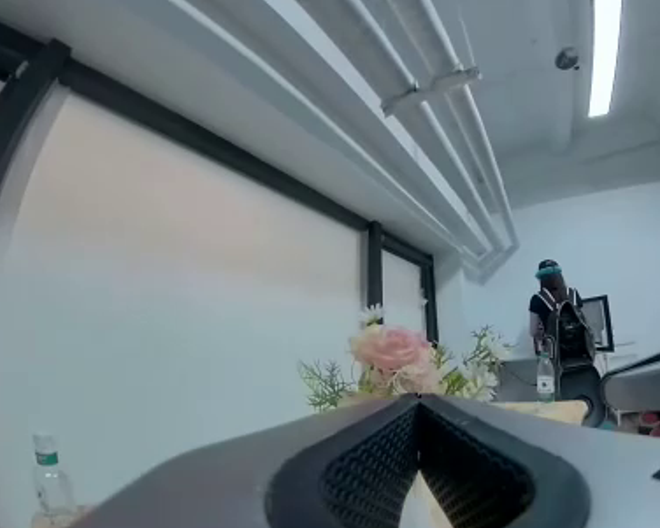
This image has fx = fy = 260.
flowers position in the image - (394, 355)
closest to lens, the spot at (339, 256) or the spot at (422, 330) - the spot at (339, 256)
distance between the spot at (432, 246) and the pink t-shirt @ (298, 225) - not in view
